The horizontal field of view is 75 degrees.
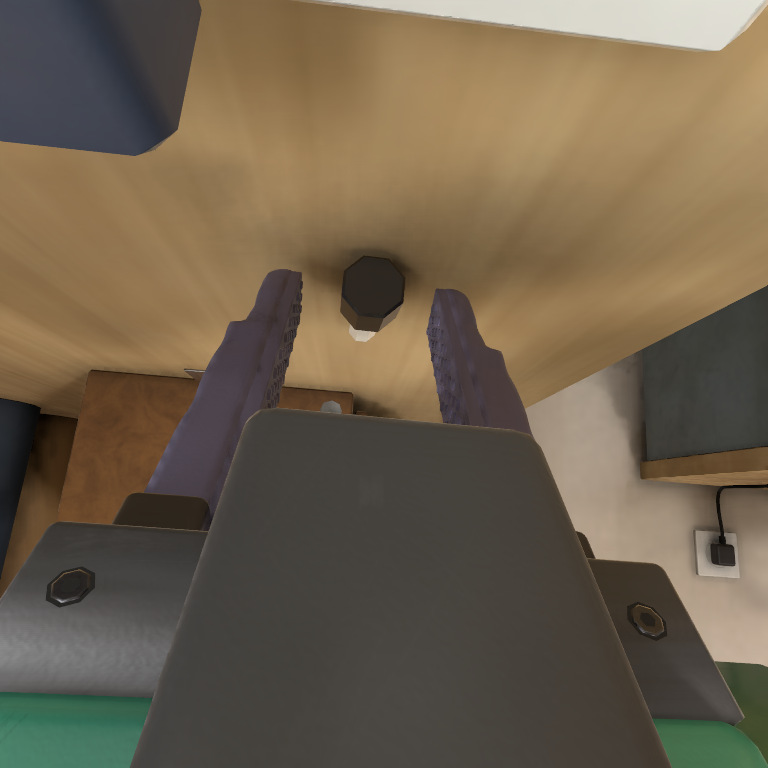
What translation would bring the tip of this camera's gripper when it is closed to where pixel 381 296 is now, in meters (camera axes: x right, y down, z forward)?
(0.005, -0.001, -0.006)

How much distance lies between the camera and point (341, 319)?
229 millimetres

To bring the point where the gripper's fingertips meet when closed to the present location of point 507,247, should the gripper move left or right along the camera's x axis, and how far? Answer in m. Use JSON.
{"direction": "right", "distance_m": 0.045}

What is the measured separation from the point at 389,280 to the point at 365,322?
0.017 meters

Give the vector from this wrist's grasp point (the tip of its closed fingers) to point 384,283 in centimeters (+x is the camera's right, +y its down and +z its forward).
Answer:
(0.6, -0.5, -0.5)

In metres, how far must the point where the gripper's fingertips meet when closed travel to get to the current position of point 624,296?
0.096

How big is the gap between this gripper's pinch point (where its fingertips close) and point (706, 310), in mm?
131

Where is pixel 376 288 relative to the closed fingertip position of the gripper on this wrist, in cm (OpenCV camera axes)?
(0.3, -0.4, -0.6)

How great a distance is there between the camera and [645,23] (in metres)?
0.062

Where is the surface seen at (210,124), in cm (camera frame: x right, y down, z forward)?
(-3.9, -5.9, 11.3)

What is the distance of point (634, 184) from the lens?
0.400 ft

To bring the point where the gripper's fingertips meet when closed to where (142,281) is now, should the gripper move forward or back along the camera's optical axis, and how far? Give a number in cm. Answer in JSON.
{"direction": "forward", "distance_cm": 3.7}

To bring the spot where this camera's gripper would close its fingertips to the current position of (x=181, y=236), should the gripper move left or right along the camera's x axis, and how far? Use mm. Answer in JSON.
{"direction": "left", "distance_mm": 61}

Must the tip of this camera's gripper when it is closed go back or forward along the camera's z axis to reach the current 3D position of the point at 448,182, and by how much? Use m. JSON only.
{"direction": "back", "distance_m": 0.040}

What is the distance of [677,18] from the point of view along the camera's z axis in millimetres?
61

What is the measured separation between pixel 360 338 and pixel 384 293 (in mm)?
56

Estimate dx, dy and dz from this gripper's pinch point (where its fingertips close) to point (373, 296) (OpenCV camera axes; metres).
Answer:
(0.002, -0.001, -0.006)

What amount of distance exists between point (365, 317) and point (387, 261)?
20 millimetres

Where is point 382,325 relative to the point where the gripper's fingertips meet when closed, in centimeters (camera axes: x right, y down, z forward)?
(0.5, 0.7, 0.8)

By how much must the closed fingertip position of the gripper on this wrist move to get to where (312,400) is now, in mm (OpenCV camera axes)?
(-49, 40, 211)
